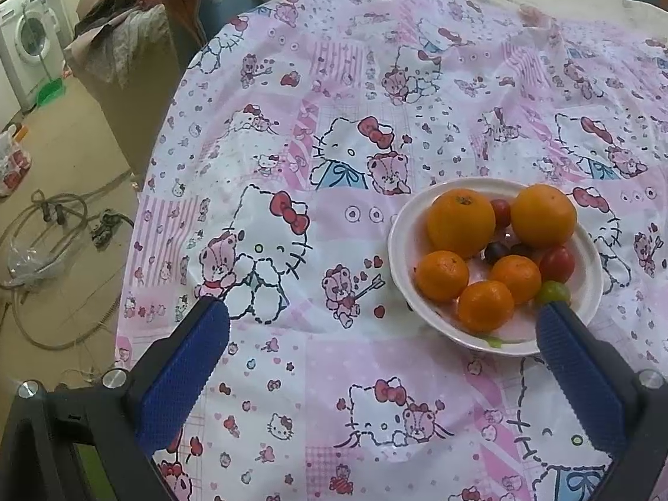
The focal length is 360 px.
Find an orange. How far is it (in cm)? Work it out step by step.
Location: (459, 221)
Opposite edges: (428, 211), (494, 233)
Size in the image = √((494 − 428)² + (233 − 211)²) = 70 px
Real size ≈ 6.1 cm
Depth = focal length × real size ÷ size in the image = 360 × 6.1 ÷ 70 = 31.4 cm
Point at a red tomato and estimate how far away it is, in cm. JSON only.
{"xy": [557, 264], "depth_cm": 29.3}
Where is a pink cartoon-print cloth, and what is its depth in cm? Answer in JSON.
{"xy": [341, 429], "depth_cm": 20.6}
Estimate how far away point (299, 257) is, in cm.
30.4
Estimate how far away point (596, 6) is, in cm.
92.0
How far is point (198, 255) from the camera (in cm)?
29.1
